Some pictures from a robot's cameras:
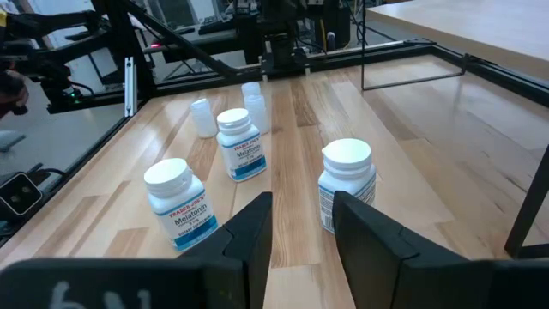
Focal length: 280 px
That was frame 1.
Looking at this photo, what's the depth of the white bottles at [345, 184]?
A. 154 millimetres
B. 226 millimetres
B.
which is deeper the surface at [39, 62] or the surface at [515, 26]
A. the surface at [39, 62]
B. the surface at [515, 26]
A.
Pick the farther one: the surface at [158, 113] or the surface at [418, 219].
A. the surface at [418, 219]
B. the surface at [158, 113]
B.
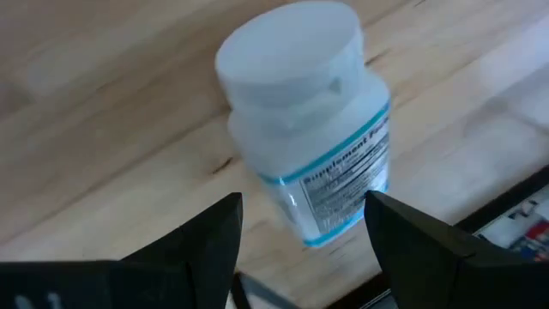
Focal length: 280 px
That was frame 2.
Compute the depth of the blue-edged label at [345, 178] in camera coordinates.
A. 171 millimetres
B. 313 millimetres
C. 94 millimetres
C.
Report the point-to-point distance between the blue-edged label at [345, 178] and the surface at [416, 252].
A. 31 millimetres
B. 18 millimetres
A.
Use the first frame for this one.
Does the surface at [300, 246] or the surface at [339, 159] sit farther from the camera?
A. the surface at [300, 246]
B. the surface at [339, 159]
A.
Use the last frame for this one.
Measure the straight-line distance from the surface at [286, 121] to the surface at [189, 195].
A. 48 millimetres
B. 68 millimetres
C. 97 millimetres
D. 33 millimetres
B.
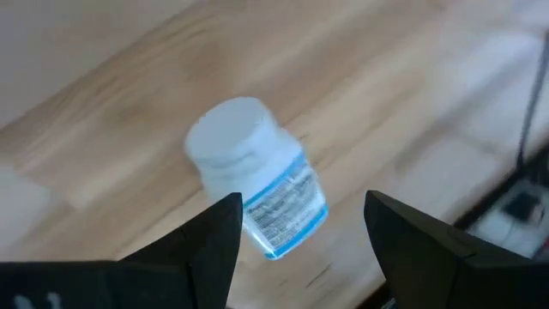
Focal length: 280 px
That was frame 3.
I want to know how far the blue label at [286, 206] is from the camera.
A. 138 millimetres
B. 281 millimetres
A.
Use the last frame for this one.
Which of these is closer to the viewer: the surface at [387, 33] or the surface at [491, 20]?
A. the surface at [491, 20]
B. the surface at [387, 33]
B.
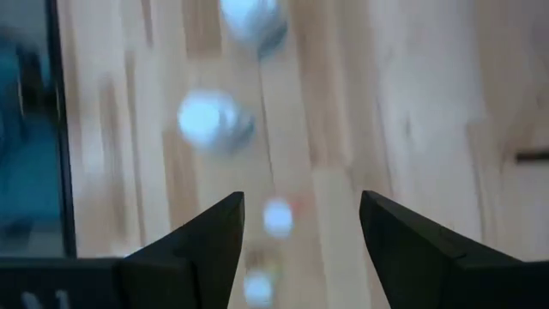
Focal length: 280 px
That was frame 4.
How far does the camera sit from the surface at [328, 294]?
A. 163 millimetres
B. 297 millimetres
B.
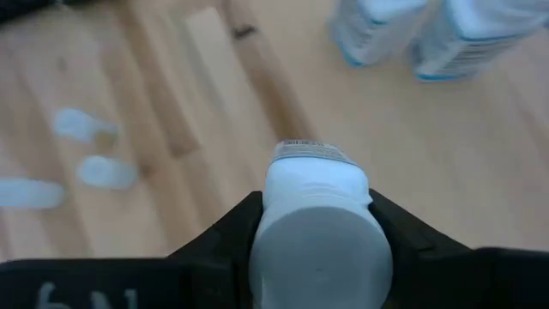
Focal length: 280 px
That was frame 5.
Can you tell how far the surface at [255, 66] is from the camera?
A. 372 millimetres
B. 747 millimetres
A.
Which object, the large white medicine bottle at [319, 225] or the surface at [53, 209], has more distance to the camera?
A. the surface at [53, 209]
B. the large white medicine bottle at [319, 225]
A.
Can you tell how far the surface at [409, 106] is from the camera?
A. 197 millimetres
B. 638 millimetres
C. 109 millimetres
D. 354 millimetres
D.
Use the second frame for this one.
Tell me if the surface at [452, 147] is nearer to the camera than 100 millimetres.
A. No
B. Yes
A.
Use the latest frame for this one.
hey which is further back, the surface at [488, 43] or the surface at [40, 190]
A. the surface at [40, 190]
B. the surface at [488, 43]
A.
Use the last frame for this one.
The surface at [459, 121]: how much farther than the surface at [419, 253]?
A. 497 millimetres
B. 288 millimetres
B.
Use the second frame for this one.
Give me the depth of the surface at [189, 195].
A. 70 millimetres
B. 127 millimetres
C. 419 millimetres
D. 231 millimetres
B.
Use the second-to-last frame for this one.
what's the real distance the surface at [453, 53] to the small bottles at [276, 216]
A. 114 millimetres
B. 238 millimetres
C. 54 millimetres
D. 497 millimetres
B.
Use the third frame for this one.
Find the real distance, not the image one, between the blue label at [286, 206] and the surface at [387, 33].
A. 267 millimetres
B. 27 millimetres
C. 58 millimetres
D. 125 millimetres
D.
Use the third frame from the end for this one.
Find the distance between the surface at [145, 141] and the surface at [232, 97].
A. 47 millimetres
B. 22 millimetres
A.
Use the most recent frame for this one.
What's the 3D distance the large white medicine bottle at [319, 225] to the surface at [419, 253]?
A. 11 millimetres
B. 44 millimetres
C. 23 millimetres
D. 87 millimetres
C.
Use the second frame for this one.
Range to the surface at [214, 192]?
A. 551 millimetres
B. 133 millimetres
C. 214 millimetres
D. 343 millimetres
B.
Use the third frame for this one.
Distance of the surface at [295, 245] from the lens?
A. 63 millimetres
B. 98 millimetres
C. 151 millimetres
C.
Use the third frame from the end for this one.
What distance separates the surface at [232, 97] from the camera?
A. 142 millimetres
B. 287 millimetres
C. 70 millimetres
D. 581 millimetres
A.
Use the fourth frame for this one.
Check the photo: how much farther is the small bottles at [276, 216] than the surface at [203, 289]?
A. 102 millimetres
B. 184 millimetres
B.
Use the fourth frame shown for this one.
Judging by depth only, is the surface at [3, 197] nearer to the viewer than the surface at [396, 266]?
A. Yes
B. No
B.
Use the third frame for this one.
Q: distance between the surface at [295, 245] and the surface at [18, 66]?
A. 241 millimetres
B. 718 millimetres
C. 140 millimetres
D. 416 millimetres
C.
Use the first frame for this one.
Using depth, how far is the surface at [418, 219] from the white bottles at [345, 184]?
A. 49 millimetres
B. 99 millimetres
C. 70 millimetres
B.
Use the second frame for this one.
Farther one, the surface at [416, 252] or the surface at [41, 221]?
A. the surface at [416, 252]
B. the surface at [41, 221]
B.
